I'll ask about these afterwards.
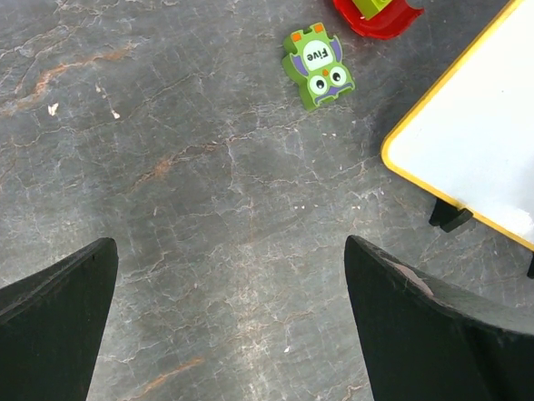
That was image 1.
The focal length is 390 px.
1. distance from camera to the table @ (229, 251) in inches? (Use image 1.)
13.6
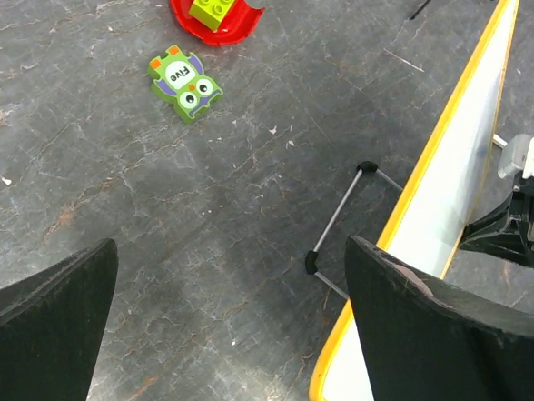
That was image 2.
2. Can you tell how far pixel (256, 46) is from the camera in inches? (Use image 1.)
14.1
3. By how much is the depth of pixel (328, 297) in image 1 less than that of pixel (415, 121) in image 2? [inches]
5.9
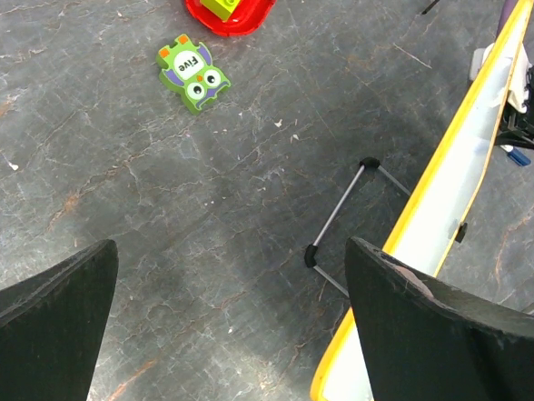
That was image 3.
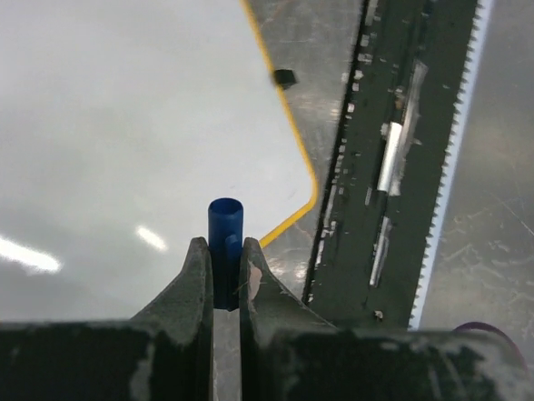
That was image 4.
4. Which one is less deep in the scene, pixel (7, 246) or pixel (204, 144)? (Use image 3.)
pixel (7, 246)
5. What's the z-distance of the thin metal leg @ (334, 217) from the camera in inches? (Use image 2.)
17.9
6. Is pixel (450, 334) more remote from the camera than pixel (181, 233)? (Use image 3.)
no
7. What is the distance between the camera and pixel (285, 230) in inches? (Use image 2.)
16.9
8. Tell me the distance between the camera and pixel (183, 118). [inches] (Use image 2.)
15.4
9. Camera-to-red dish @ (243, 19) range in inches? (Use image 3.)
16.0
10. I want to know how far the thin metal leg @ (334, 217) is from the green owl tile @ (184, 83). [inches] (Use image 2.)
8.6
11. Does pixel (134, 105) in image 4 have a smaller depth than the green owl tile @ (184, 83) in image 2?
yes
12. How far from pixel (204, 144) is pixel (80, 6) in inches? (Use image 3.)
6.9
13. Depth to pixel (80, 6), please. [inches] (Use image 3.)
14.0
